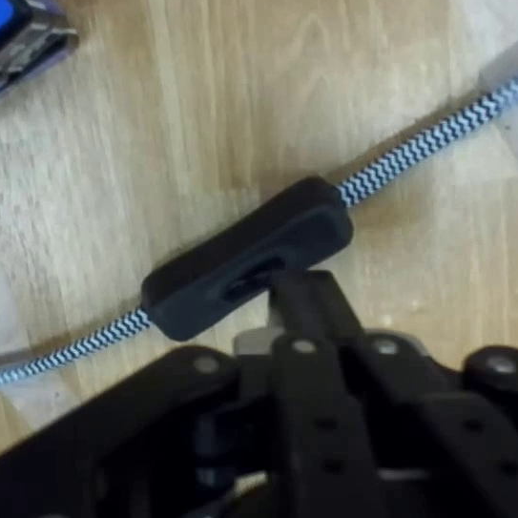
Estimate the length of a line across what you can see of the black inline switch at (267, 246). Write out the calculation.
Actual size: about 5.8 cm
Endpoints: (149, 316), (343, 202)
Apparent size = sqrt((343 - 149)^2 + (316 - 202)^2) = 225 px
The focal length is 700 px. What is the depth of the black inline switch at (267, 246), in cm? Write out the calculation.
Depth = focal length * actual size / apparent size = 700 * 5.8 / 225 = 18.0 cm
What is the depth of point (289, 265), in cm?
17.9
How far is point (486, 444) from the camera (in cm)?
9.4
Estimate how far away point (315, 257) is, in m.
0.179
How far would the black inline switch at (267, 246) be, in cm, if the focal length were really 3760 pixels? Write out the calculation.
Depth = focal length * actual size / apparent size = 3760 * 5.8 / 225 = 96.9 cm
